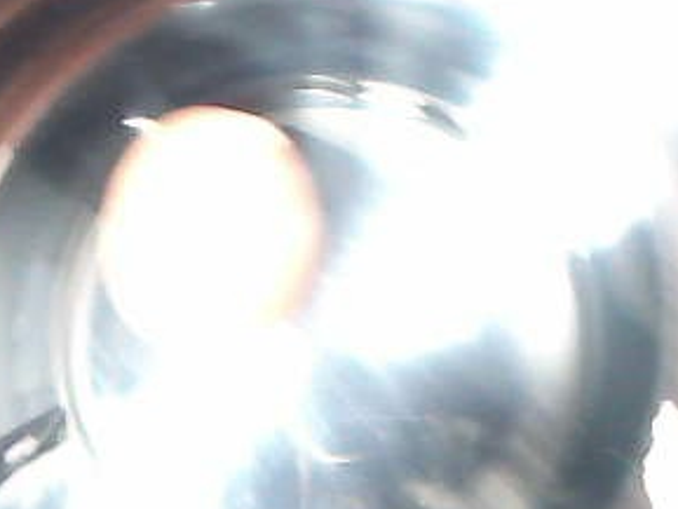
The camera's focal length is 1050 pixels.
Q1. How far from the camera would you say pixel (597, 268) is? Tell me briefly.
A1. Close to 28.2 cm.

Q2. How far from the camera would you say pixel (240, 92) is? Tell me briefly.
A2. Close to 28.5 cm.

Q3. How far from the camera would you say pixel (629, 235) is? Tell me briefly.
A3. Close to 28.1 cm.

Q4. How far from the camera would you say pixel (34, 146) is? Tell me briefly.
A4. Close to 27.3 cm.

